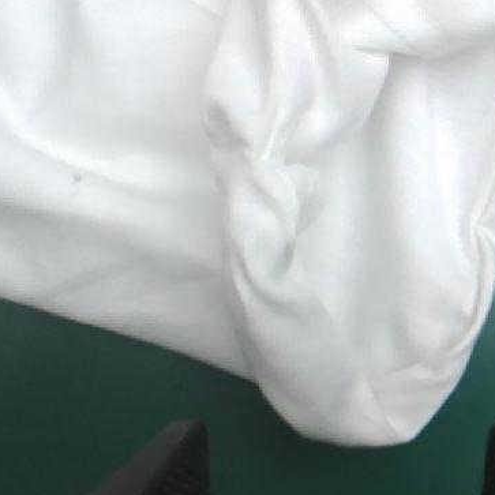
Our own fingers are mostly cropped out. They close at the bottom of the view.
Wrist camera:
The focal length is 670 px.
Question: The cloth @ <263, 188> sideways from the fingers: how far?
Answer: Left by 0.018 m

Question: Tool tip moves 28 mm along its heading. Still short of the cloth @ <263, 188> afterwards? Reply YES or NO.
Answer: YES

